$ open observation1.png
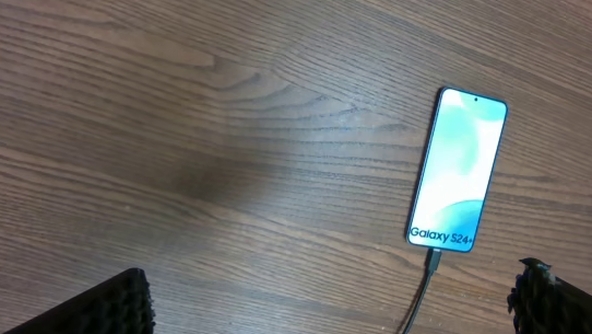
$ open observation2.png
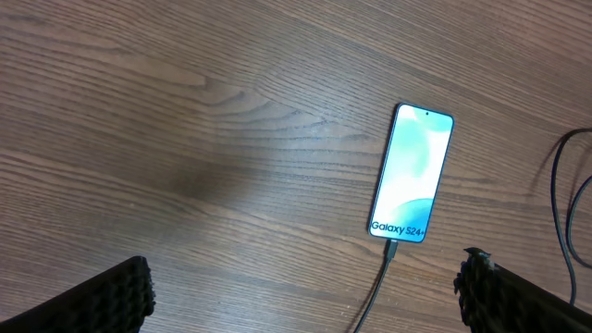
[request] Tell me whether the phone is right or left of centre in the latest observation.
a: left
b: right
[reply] b
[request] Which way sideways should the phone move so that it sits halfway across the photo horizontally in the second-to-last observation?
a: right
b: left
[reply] b
